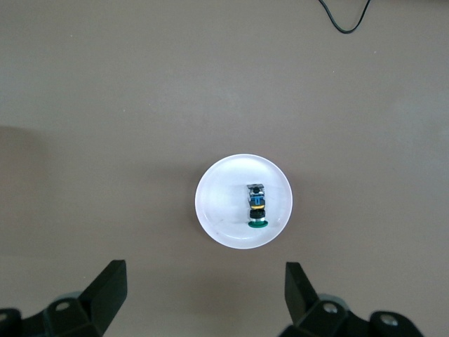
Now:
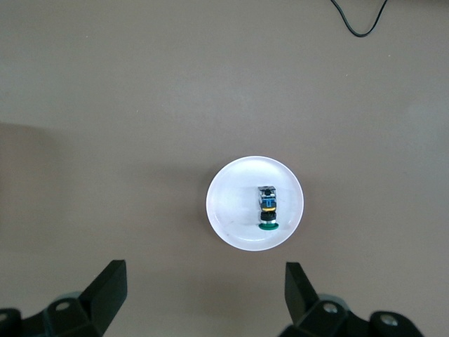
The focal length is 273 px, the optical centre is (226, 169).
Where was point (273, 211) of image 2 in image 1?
[262, 209]
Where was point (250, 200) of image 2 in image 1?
[239, 198]
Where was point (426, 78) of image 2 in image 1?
[411, 74]
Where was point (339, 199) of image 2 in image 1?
[328, 196]
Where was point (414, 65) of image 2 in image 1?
[399, 61]
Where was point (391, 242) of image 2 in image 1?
[380, 237]
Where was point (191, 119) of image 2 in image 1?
[178, 117]
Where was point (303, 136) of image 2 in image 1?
[291, 133]
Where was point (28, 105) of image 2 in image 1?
[13, 106]
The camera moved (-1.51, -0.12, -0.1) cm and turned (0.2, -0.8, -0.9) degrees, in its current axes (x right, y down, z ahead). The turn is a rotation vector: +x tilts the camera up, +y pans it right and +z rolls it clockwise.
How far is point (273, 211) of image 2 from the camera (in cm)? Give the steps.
Match in image 1: (262, 209)
Lens distortion: small
Corrected for the turn = (262, 209) rotated by (-0.2, 0.8, 0.9) degrees = (265, 211)
Parallax in x = 265 - 273 = -8 px, too small to triangulate
Depth ~ 50.7 cm
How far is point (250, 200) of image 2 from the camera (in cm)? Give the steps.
Match in image 1: (239, 198)
Lens distortion: small
Corrected for the turn = (239, 198) rotated by (-0.2, 0.8, 0.9) degrees = (242, 199)
Parallax in x = 242 - 250 = -8 px, too small to triangulate
Depth ~ 53.1 cm
